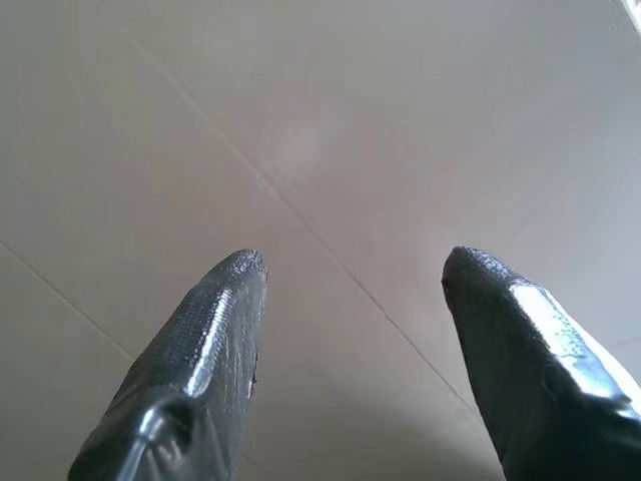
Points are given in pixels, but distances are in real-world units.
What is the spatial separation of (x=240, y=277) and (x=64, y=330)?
47.4cm

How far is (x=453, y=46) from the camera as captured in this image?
27.9 cm

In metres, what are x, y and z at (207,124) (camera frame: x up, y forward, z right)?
(0.090, 0.333, -0.093)

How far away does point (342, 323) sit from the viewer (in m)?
0.40

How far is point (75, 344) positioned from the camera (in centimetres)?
46.3

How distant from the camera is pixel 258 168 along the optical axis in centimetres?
34.2

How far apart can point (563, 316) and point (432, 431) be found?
42.5cm

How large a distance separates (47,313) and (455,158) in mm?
453

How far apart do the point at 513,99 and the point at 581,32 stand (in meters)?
0.05

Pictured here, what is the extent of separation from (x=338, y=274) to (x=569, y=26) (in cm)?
24.9

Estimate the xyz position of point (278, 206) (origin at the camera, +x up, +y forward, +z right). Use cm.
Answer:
(2.4, 35.4, -3.6)

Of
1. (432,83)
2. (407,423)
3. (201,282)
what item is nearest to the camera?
(201,282)

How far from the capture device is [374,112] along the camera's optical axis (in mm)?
306

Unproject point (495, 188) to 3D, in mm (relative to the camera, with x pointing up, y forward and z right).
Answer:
(36, 316, 136)

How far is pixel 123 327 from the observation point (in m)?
0.44

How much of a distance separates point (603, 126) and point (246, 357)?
1.023ft

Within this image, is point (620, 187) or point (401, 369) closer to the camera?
point (620, 187)

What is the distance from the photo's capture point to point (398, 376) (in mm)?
411

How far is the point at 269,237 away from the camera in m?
0.37

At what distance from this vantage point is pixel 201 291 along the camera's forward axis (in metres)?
0.08

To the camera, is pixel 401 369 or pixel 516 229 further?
pixel 401 369

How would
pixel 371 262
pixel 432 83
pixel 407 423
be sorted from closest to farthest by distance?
1. pixel 432 83
2. pixel 371 262
3. pixel 407 423

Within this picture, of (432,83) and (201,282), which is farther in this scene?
(432,83)
